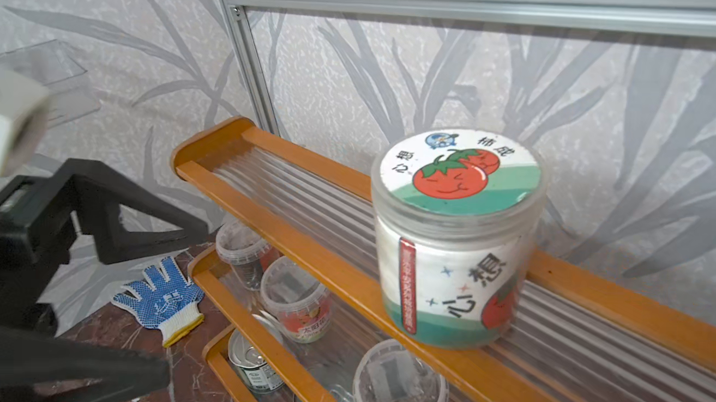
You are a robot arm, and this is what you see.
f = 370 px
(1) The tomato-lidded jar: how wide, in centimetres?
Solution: About 8 centimeters.
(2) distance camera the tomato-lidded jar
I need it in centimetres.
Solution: 17 centimeters.
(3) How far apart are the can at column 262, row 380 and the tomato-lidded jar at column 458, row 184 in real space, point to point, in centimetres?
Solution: approx 41 centimeters
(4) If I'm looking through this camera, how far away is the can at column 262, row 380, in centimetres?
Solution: It's 48 centimeters away.
